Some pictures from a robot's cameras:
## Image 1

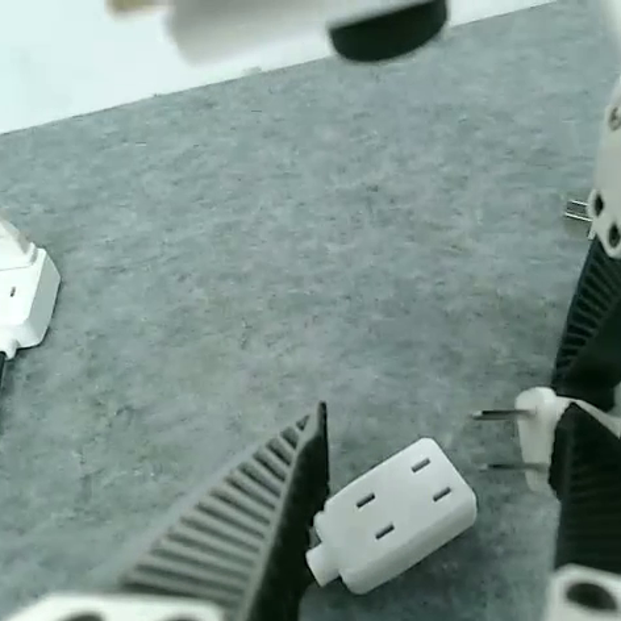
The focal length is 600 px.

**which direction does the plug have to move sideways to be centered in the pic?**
left

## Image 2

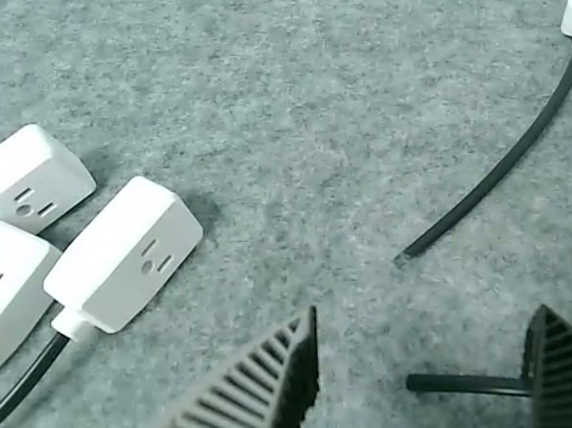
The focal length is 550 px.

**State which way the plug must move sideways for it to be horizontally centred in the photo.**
right

